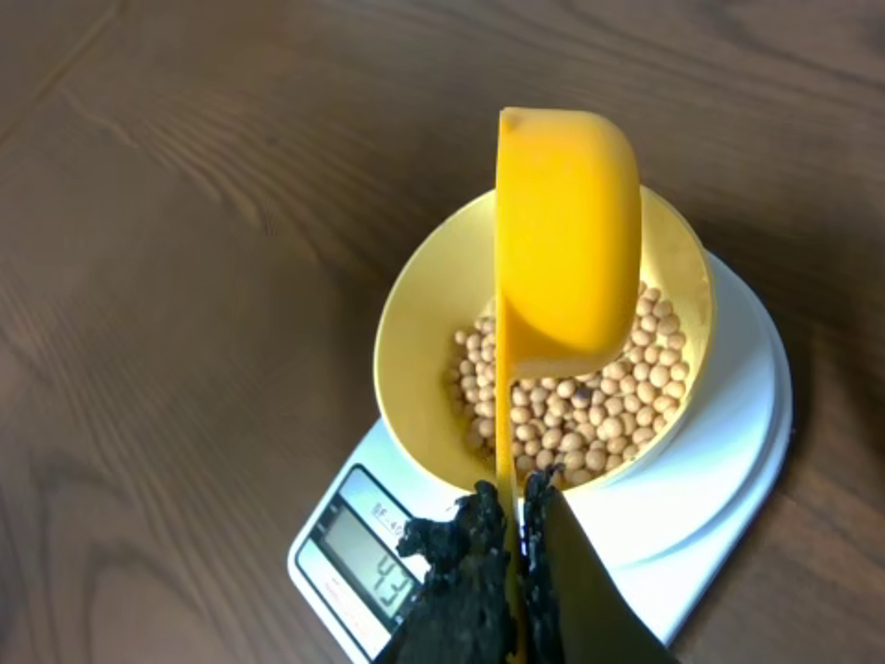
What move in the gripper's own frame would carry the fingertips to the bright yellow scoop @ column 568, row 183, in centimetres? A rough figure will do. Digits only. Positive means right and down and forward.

1, -5, 4

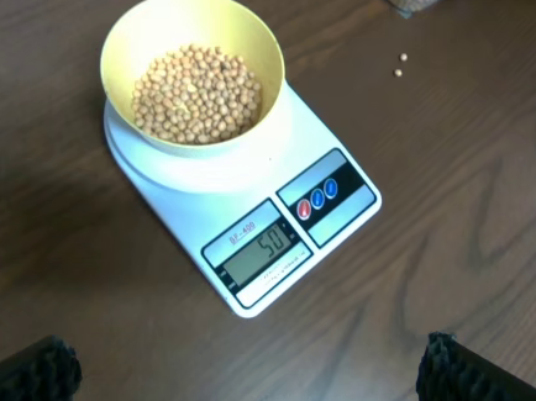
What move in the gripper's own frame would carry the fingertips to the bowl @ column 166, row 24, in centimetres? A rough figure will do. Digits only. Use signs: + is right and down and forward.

-6, -7, 24

